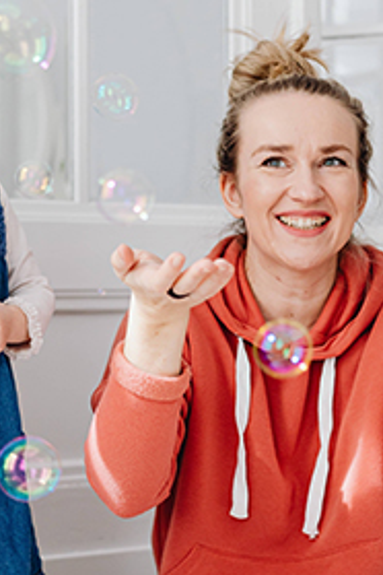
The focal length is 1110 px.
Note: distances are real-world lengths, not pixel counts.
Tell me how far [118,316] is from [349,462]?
32.0 inches

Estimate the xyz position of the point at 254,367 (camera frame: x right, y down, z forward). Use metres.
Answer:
(0.08, 0.10, 1.36)

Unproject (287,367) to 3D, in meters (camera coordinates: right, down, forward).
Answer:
(0.11, 0.09, 1.27)

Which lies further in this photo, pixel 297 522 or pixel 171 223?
pixel 171 223

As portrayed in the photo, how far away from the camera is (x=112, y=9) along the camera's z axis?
6.73 ft

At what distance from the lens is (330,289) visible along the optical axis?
1.40 meters

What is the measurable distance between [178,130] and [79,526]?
756 millimetres

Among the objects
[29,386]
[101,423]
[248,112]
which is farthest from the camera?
[29,386]

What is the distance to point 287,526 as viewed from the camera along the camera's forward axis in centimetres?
130

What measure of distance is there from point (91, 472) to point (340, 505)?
0.30 m

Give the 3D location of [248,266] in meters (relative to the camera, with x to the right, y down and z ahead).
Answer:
(0.07, -0.03, 1.40)

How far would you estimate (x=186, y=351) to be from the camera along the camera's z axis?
1.35m

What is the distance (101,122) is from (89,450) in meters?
0.97

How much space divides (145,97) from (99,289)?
37cm

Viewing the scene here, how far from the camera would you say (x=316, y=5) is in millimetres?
2415

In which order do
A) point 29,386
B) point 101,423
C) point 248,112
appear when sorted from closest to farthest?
1. point 101,423
2. point 248,112
3. point 29,386

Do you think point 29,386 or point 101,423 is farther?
point 29,386

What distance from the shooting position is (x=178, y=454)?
52.2 inches

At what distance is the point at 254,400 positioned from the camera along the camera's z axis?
4.38 ft

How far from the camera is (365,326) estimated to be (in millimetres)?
1352

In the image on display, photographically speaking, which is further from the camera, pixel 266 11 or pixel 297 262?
pixel 266 11

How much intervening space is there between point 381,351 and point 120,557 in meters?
0.88

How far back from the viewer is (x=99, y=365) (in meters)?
2.01
